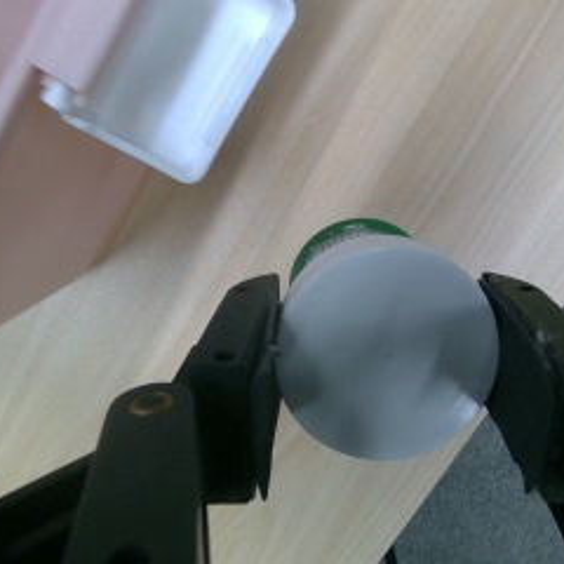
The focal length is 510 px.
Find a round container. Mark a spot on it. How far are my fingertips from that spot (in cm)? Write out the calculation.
Where the fingertips would meet: pixel (375, 316), depth ~ 11.4 cm
Round container: pixel (388, 327), depth ~ 8.9 cm
Forward = object depth - fingertip depth = 8.9 - 11.4 = -2.5 cm
Right of the fingertips ~ 0.0 cm
Down from the fingertips ~ 0.0 cm
Total distance = sqrt(forward**2 + right**2 + down**2) = sqrt((-2.5)**2 + 0.0**2 + 0.0**2) = 2.5 cm
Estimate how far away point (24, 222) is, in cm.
11.8
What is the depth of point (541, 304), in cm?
8.9
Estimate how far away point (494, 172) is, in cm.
22.6
